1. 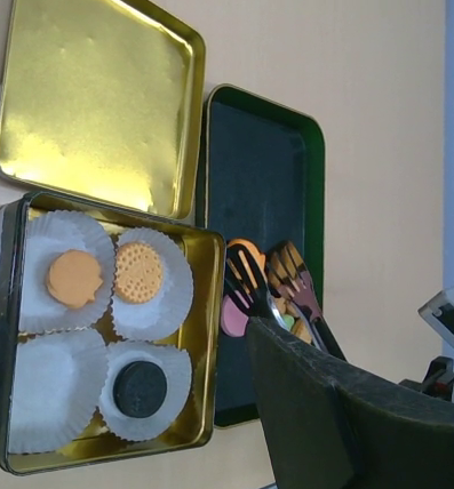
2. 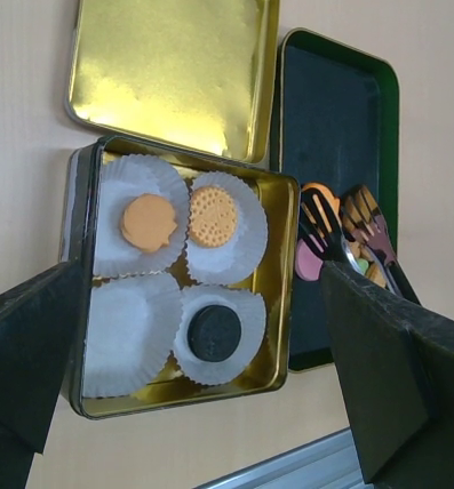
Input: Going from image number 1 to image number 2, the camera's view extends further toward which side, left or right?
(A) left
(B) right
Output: (A) left
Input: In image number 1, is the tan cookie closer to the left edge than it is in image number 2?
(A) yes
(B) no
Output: (A) yes
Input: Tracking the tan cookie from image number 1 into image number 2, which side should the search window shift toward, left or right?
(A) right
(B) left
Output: (A) right
